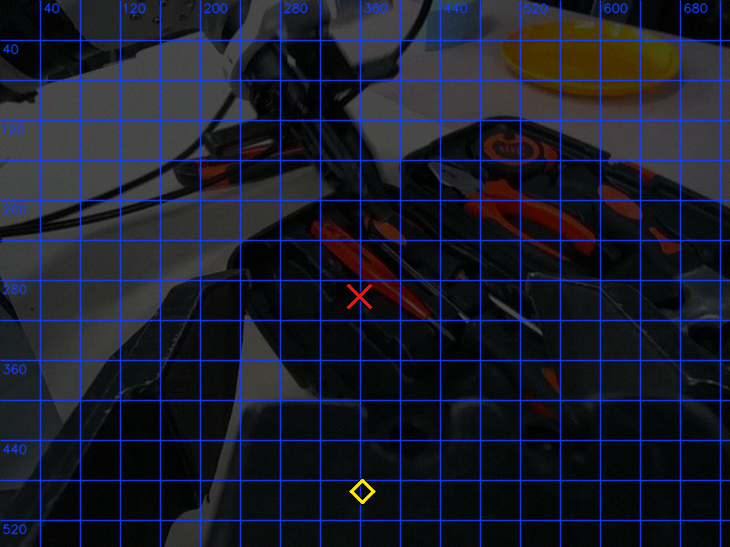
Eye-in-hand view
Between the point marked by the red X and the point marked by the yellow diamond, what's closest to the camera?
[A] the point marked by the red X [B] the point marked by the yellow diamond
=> B
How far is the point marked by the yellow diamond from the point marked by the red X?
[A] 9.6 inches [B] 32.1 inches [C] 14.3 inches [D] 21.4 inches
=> A
